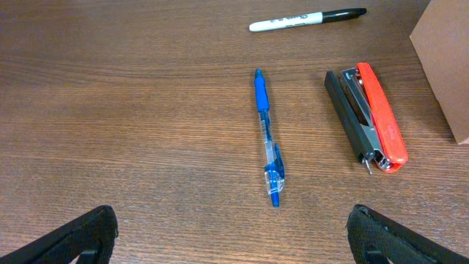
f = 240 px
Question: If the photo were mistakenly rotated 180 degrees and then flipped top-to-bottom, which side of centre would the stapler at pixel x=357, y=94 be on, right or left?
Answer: left

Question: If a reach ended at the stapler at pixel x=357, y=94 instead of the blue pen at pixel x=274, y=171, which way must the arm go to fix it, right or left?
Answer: left

